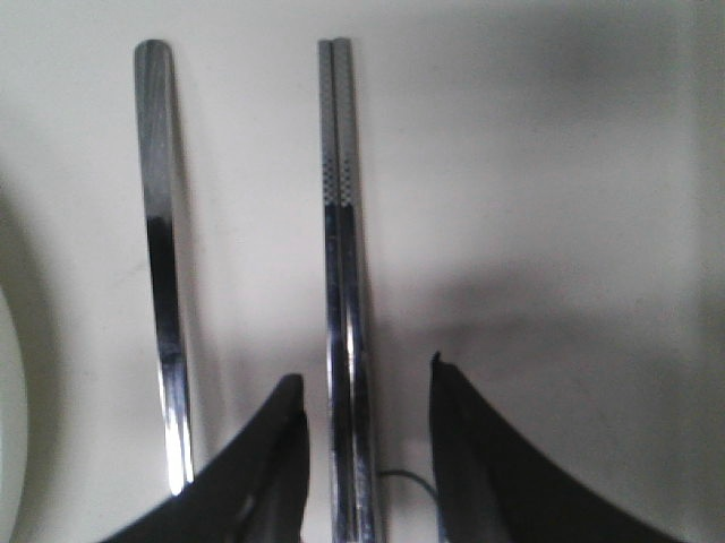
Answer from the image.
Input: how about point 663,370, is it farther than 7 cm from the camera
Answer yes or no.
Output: Yes
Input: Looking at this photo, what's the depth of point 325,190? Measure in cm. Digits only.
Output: 13.7
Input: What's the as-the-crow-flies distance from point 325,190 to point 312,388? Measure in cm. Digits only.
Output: 5.0
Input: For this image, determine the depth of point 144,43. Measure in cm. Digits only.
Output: 14.4
